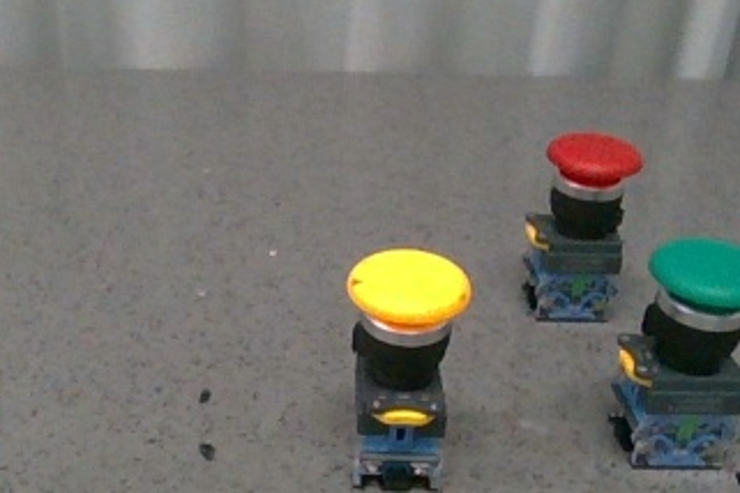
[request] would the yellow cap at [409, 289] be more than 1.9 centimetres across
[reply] Yep.
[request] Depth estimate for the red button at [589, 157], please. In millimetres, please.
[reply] Somewhere near 371 millimetres.
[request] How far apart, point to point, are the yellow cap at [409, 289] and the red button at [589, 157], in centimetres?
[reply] Around 12.9 centimetres.
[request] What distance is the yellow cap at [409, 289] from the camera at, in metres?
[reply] About 0.288 metres from the camera.
